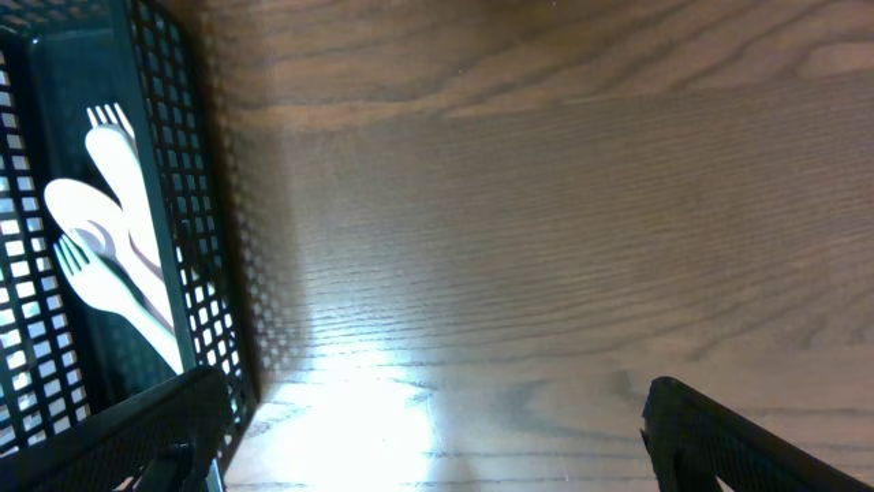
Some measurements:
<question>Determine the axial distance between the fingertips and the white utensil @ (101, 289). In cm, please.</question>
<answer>The remaining forward travel before the fingers are even with the white utensil @ (101, 289) is 15.6 cm.</answer>
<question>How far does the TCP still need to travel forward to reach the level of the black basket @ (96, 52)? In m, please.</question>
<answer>The gripper's remaining advance to be level with the black basket @ (96, 52) is 0.220 m.</answer>
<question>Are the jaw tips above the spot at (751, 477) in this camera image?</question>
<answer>Yes.</answer>
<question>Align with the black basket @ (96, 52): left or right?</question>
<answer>In this image, the black basket @ (96, 52) sits on the gripper's left.</answer>
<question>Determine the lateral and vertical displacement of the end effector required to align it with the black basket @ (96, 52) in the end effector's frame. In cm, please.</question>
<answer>The alignment correction needed for the black basket @ (96, 52) in the tool frame is 20.8 cm to the left and 6.6 cm up.</answer>
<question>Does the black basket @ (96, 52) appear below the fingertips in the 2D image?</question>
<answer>No.</answer>
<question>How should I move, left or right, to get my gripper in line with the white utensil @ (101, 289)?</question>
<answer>Horizontally, the white utensil @ (101, 289) is offset from the gripper to the left.</answer>
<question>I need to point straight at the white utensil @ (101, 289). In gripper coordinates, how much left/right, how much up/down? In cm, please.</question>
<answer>The alignment correction needed for the white utensil @ (101, 289) in the gripper's own frame is 20.0 cm to the left and 6.3 cm down.</answer>
